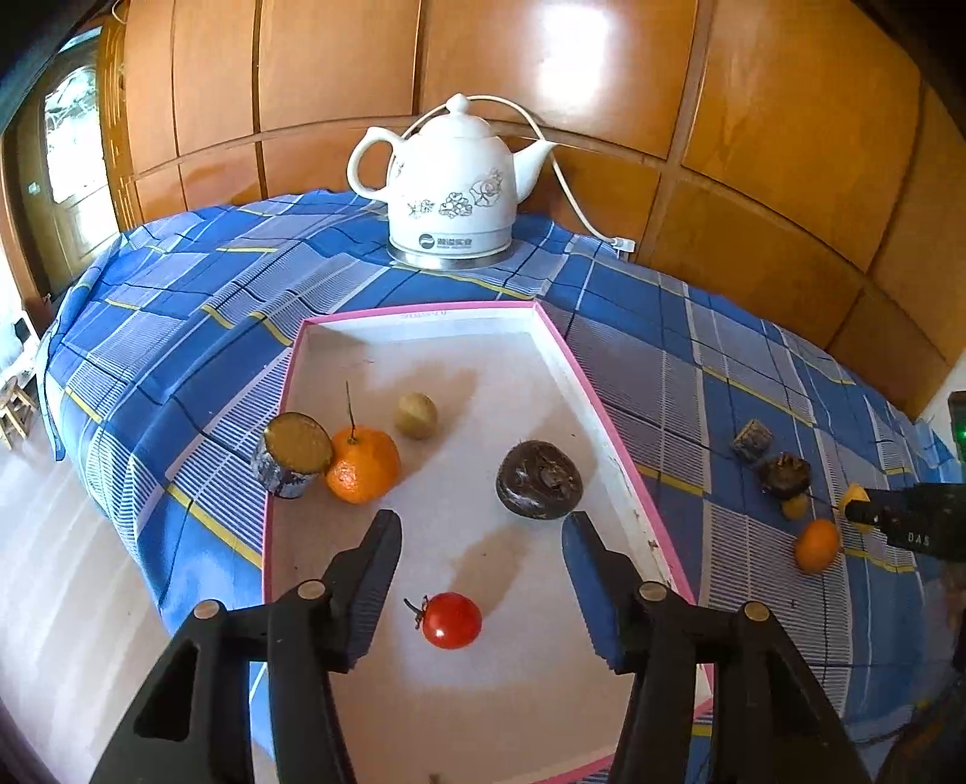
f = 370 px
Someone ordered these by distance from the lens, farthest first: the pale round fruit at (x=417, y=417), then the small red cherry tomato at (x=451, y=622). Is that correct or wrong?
Correct.
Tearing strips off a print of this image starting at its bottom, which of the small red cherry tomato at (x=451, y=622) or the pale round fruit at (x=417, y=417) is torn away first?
The small red cherry tomato.
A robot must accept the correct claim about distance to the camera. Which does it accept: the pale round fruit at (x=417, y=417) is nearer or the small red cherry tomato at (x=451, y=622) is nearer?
The small red cherry tomato is nearer.
